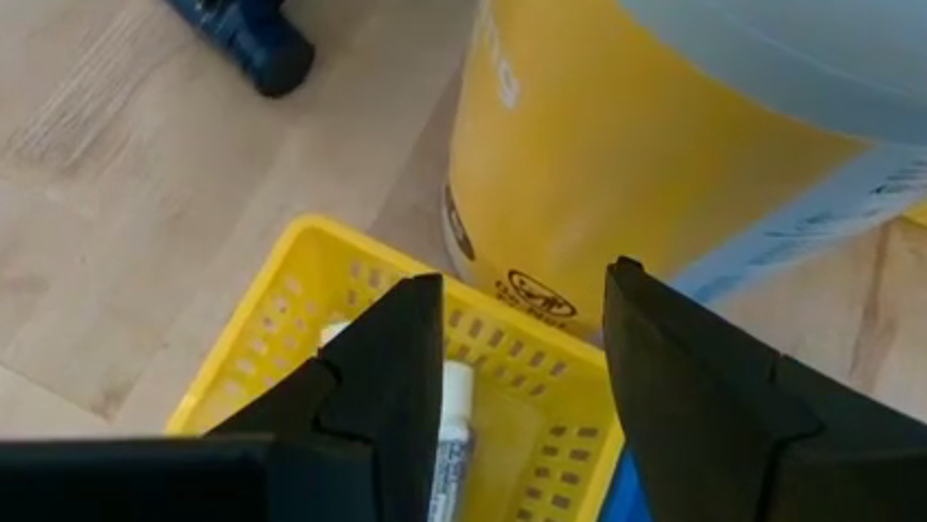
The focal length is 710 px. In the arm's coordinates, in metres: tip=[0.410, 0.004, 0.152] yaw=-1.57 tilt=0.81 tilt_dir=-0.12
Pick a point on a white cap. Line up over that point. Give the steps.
White cap: at (459, 376)
Spot straight below the gripper: (429, 413)
Gap right in the image ≈ 0.008 m
Gap up in the image ≈ 0.009 m
Image right, in the arm's axes = (cos(yaw), sin(yaw)) = (cos(-1.57), sin(-1.57)) = (0.001, -1.000)
Image up, in the arm's axes = (-sin(yaw), cos(yaw)) = (1.000, 0.001)
Move = gap right * image right + gap up * image up = 0.008 * (0.001, -1.000) + 0.009 * (1.000, 0.001) = (0.009, -0.008) m
New position = tip + move = (0.410, 0.004) + (0.009, -0.008) = (0.419, -0.004) m
Length of the move = sqrt(0.009^2 + (-0.008)^2) = 0.012 m
Lined up to begin with (within 0.02 m)? 0.012 < 0.02, so yes
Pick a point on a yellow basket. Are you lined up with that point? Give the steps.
Yellow basket: at (546, 428)
Spot straight below the gripper: (429, 413)
Gap right in the image ≈ 0.039 m
Gap up in the image ≈ -0.006 m
Image right, in the arm's axes = (cos(yaw), sin(yaw)) = (cos(-1.57), sin(-1.57)) = (0.001, -1.000)
Image up, in the arm's axes = (-sin(yaw), cos(yaw)) = (1.000, 0.001)
Move = gap right * image right + gap up * image up = 0.039 * (0.001, -1.000) + (-0.006) * (1.000, 0.001) = (-0.006, -0.039) m
New position = tip + move = (0.410, 0.004) + (-0.006, -0.039) = (0.404, -0.035) m
Length of the move = sqrt((-0.006)^2 + (-0.039)^2) = 0.039 m
Lined up (within 0.02 m)? 0.039 >= 0.02, so no
